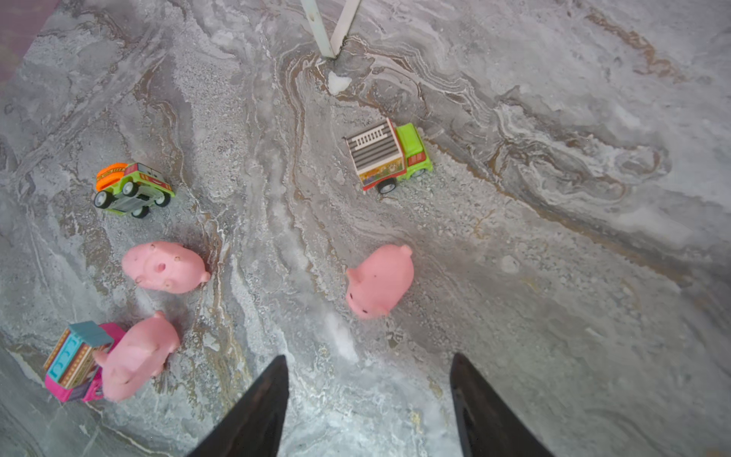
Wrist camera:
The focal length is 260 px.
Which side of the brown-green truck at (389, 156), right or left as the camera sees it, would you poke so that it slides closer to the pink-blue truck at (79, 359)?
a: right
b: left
a
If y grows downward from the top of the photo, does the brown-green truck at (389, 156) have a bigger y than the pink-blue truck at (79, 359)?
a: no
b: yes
a
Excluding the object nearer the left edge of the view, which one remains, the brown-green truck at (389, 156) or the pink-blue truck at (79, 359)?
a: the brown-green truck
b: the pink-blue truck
a
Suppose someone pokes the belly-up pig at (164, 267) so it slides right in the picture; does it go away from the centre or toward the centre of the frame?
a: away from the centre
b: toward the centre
b
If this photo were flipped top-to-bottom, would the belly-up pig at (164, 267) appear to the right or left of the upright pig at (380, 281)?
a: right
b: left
b
